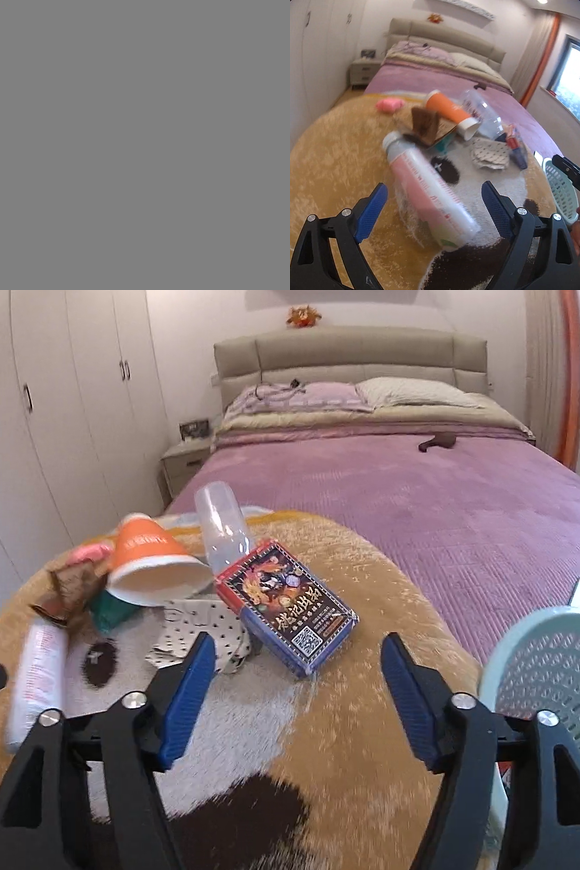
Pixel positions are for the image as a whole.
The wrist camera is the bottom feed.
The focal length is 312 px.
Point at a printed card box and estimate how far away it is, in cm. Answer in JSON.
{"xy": [286, 609], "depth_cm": 21.3}
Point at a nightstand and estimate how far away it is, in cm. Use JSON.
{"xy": [185, 463], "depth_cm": 196.2}
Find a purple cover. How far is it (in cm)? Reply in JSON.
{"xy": [477, 519], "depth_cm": 71.0}
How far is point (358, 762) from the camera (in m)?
0.155
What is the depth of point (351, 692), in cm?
19.3
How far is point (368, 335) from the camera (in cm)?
159.9
